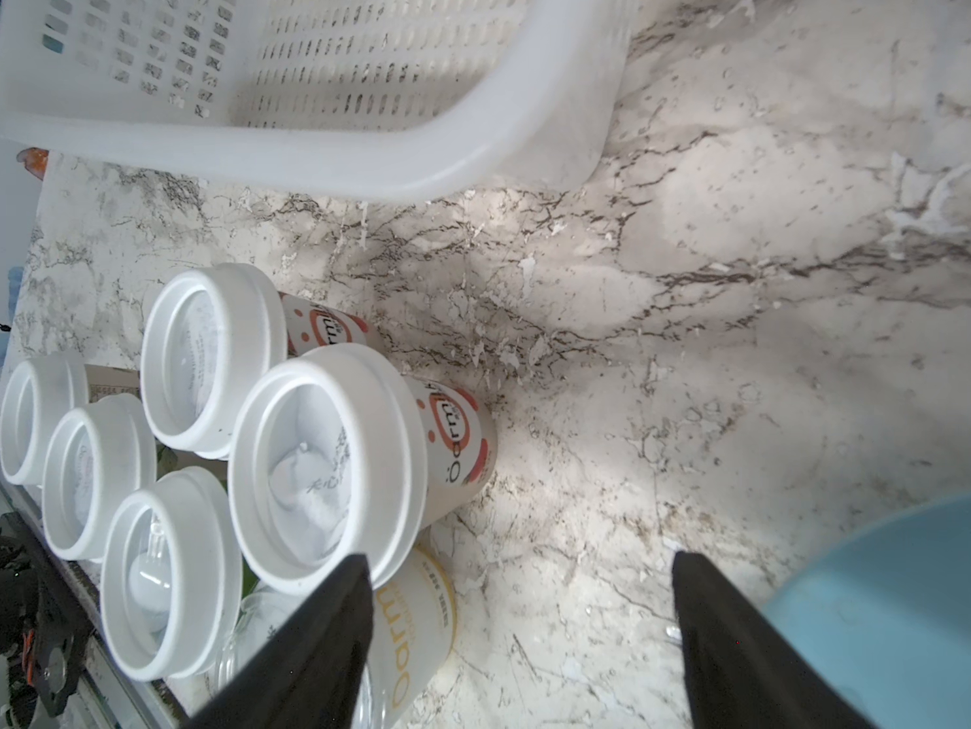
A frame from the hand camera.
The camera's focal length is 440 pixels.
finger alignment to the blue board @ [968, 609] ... right: 116 millimeters, down: 21 millimeters
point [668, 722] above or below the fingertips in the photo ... below
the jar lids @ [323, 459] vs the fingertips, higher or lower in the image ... higher
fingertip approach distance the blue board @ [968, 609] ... 9 millimeters
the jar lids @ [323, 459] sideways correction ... left: 64 millimeters
